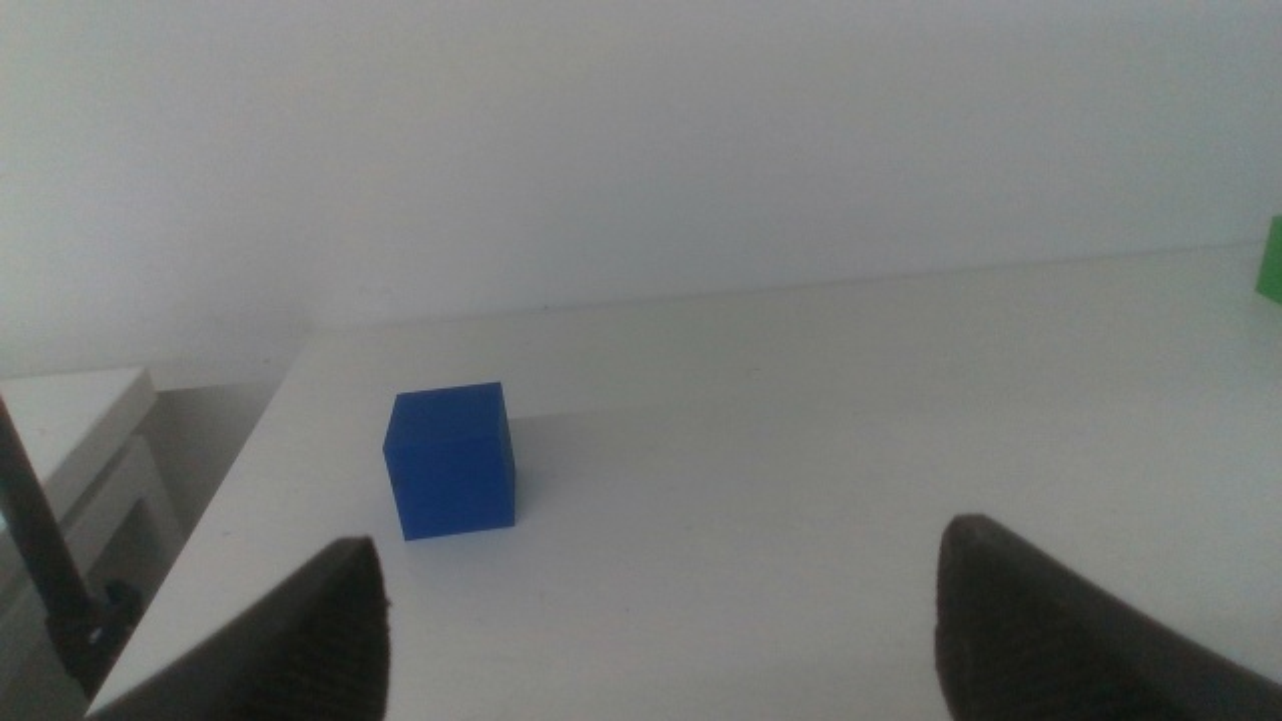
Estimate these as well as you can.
Operator: What width must the gripper clear to close on the blue cube? I need it in metres.
Robot: About 0.053 m
